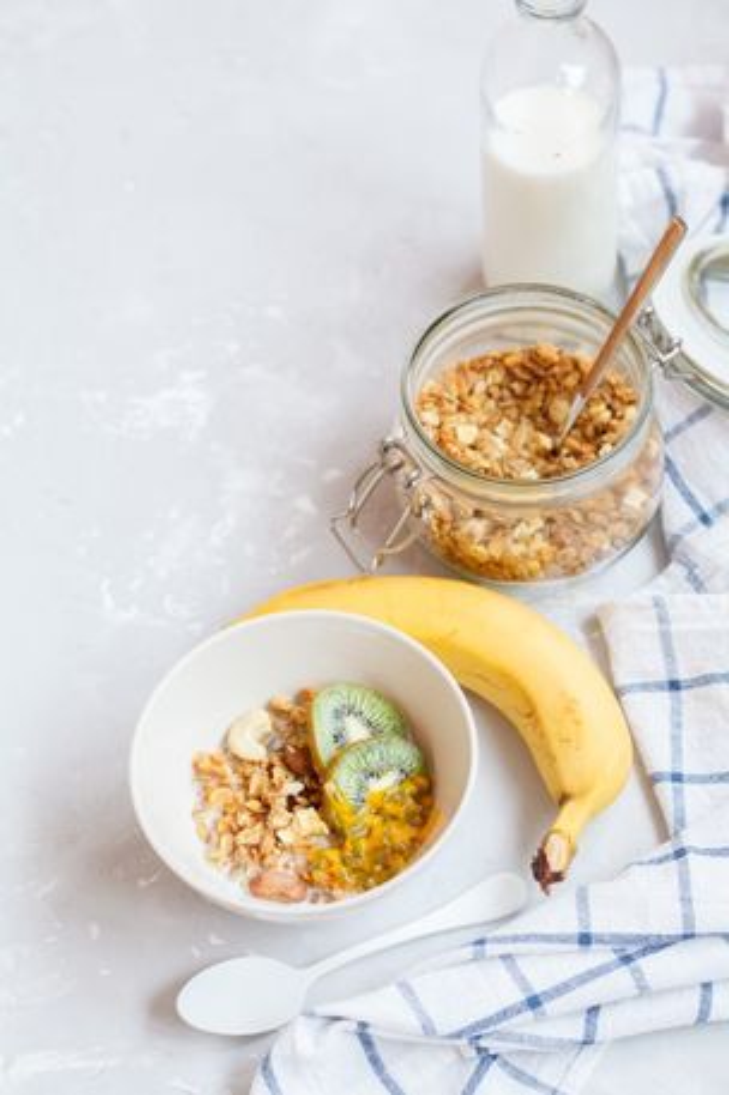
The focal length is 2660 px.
I'd like the distance from the camera to the kiwi slice at column 351, row 720. I need it in inches. Just the number. -> 44.4
In this image, is the ripe banana at column 511, row 686 narrower than 2 in? (Y/N) -> Y
Quick one: is the white ceramic bowl at column 288, row 672 under 4 in wide? (Y/N) -> N
How long does the kiwi slice at column 351, row 720 measure from end to end, in inches? Just the number. -> 1.5
Tell me if the glass jar at column 516, row 506 would slide into a 9 in opening without touching the sides. (Y/N) -> Y
